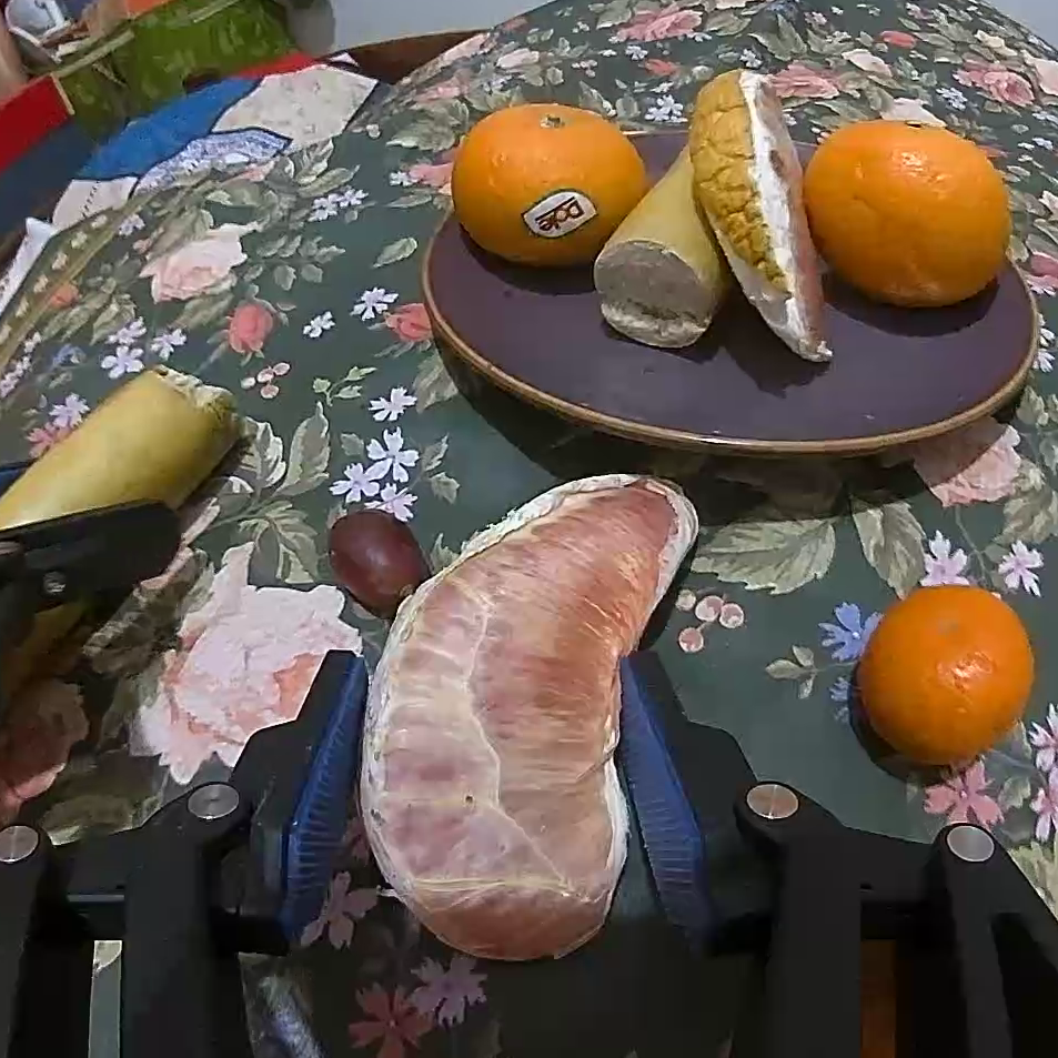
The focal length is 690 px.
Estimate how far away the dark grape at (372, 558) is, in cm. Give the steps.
Real size ~ 2.0 cm
Edges: (344, 590), (406, 521)
Size in pixels = sqrt((406 - 344)**2 + (590 - 521)**2) = 93 px
Distance = focal length * real size / size in pixels = 690 * 2.0 / 93 = 14.8 cm
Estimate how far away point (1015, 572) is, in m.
0.120
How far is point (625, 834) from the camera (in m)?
0.097
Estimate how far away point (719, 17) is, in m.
0.378
